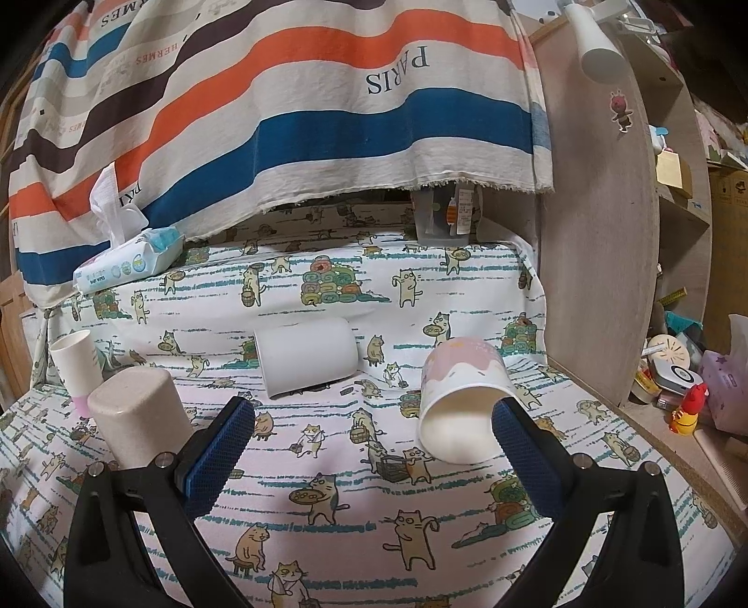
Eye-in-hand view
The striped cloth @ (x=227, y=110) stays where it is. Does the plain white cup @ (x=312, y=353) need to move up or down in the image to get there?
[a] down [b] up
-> b
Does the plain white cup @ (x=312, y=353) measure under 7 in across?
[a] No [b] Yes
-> b
